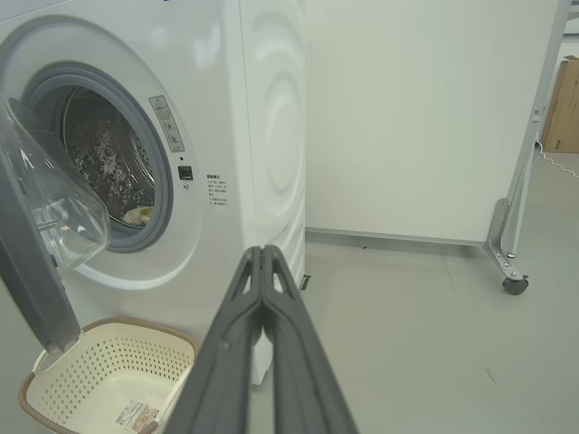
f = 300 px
closer: point (466, 211) or point (246, 70): point (246, 70)
more distant of point (320, 47) / point (26, 299): point (320, 47)
distance camera to point (90, 77): 415 mm
distance from camera to point (417, 346): 741 mm
measured depth of point (534, 166): 2173 mm
